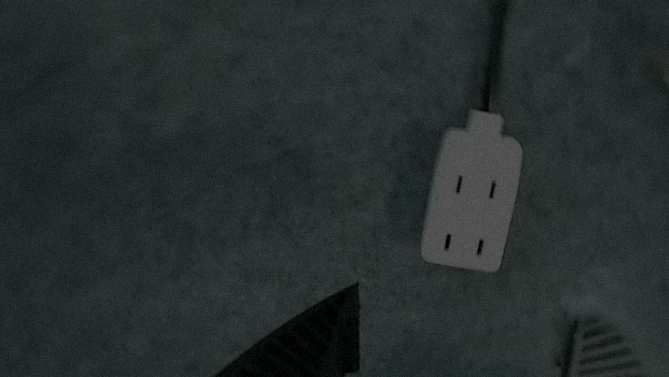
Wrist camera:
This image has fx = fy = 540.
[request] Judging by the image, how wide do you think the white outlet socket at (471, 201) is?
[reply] Around 3.0 cm.
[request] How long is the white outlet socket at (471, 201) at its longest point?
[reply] Around 5.6 cm.
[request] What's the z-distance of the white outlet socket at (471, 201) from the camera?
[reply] Around 19.1 cm.
